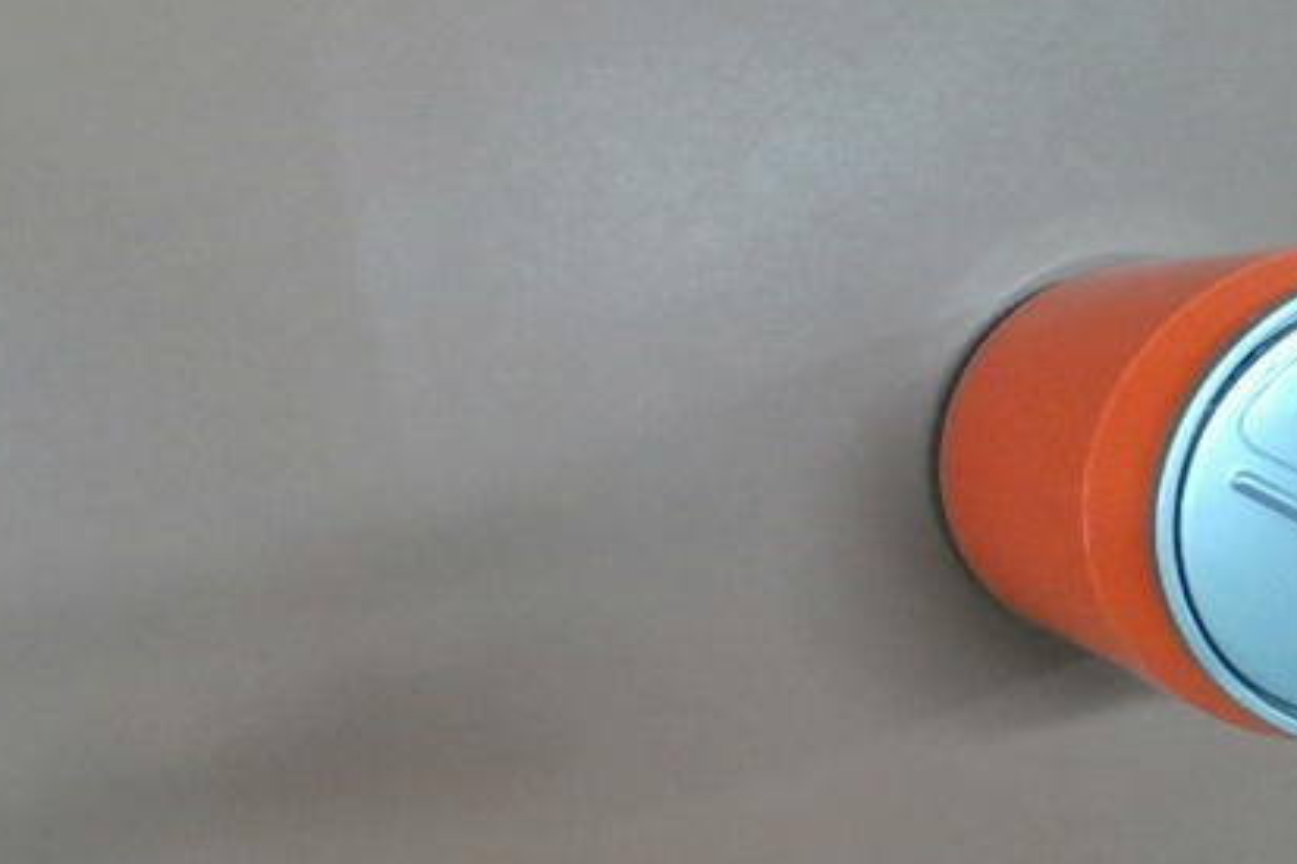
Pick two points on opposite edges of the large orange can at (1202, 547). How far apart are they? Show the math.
Real span ≈ 16.1 cm
Edges: (1202, 262), (1202, 708)
Apparent span = 708 - 262 = 446 px
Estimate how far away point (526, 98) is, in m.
0.58
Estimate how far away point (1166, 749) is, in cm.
61.2
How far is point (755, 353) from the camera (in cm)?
59.4
